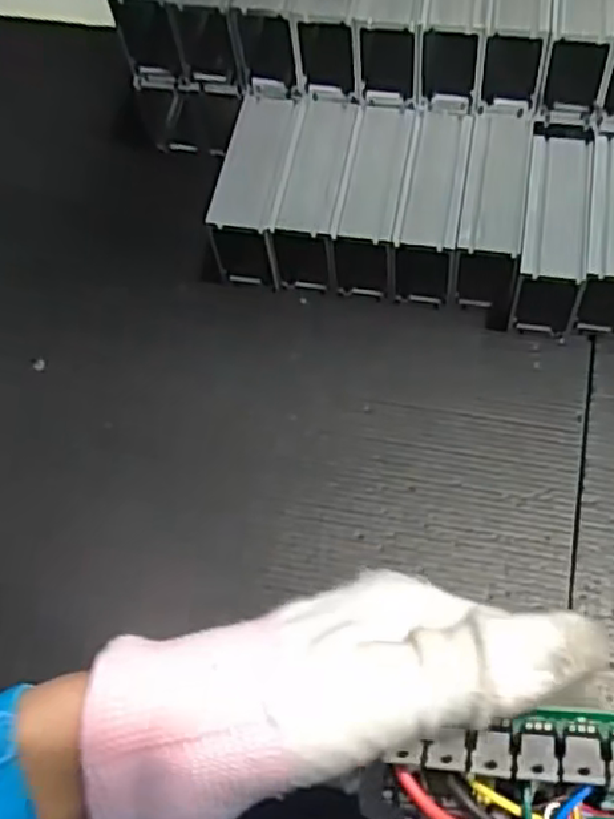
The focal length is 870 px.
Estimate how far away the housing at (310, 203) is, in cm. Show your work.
Edges: (325, 98), (298, 286)
Real size ≈ 9.9 cm
Size in the image = √((325 - 298)² + (286 - 98)²) = 190 px
Distance from the camera = focal length · real size / size in the image = 870 · 9.9 / 190 = 45.3 cm
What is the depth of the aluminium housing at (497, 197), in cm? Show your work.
Edges: (506, 112), (478, 307)
Real size ≈ 10.1 cm
Size in the image = √((506 - 478)² + (307 - 112)²) = 197 px
Distance from the camera = focal length · real size / size in the image = 870 · 10.1 / 197 = 44.6 cm
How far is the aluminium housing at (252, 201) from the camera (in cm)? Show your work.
Edges: (264, 96), (238, 280)
Real size ≈ 9.8 cm
Size in the image = √((264 - 238)² + (280 - 96)²) = 186 px
Distance from the camera = focal length · real size / size in the image = 870 · 9.8 / 186 = 45.8 cm
